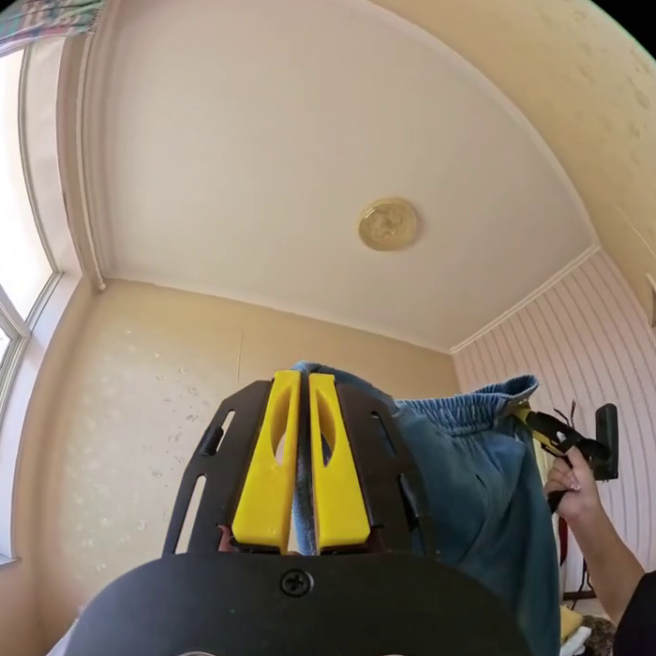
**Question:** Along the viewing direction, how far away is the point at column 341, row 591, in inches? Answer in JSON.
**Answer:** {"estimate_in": 1.4}

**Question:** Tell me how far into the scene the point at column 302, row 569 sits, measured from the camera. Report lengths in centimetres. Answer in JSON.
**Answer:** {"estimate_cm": 4.0}

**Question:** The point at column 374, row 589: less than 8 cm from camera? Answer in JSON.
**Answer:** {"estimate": true}

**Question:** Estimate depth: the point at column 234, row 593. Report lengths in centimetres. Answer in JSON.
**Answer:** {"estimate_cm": 3.3}

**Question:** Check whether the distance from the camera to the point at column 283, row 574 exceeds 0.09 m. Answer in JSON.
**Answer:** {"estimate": false}

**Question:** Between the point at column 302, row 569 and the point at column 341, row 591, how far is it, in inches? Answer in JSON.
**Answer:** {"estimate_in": 0.4}

